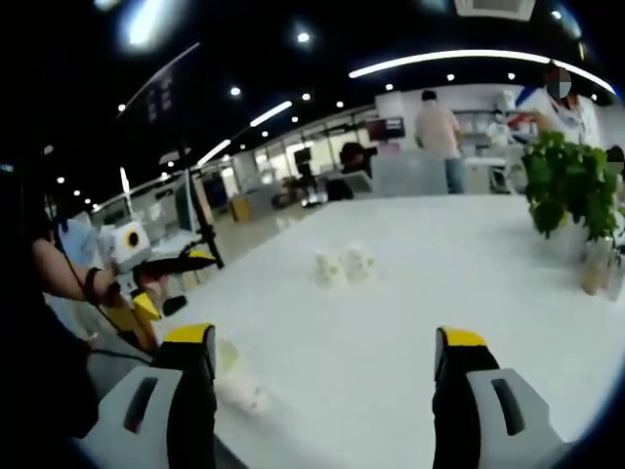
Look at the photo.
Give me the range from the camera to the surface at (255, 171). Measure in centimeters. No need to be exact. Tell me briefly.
Relative to the camera, the surface at (255, 171) sits at a depth of 592 centimeters.
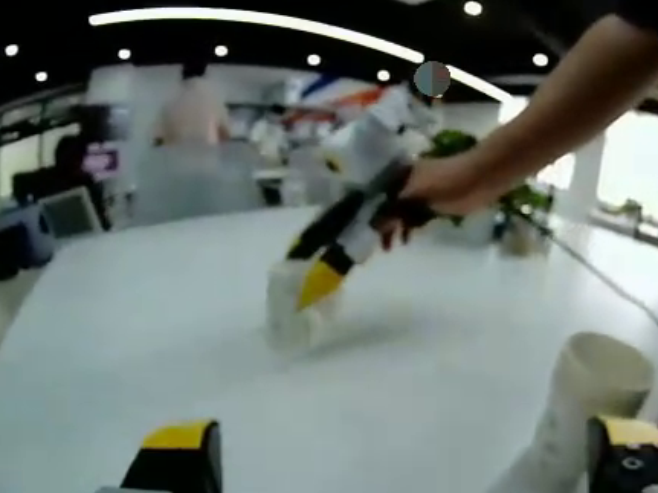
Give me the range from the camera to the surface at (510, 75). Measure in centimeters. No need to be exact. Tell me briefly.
Relative to the camera, the surface at (510, 75) sits at a depth of 438 centimeters.
